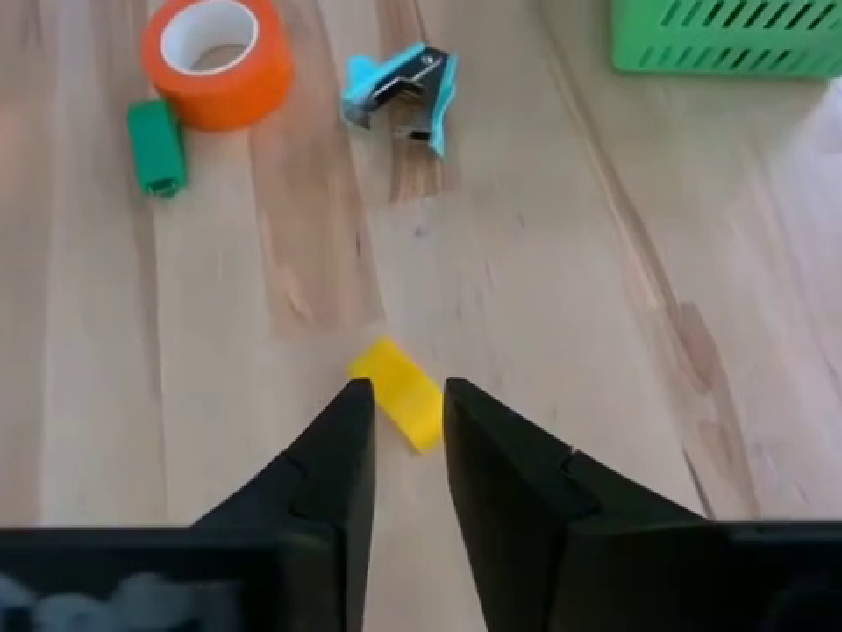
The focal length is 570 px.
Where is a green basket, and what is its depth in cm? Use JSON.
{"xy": [746, 37], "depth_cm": 20.9}
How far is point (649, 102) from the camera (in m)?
0.235
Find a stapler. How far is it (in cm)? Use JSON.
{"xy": [414, 76], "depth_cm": 23.3}
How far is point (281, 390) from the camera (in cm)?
20.8
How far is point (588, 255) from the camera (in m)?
0.214
